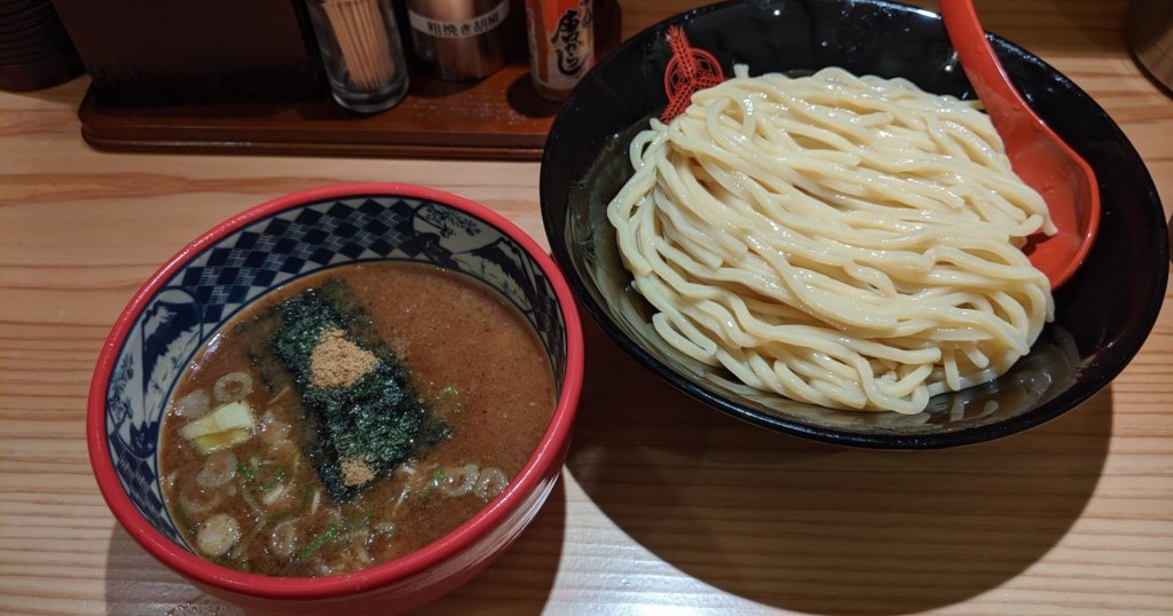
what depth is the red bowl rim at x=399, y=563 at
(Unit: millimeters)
That's 282mm.
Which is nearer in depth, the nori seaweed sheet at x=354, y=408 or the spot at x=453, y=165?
Should be the nori seaweed sheet at x=354, y=408.
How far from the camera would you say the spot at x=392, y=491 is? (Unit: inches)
13.0in.
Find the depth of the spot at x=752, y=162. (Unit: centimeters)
About 40.3cm from the camera.
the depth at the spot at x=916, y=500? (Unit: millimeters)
It's about 367mm away.
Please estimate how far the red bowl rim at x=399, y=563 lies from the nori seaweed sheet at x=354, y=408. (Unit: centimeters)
About 8.2cm.
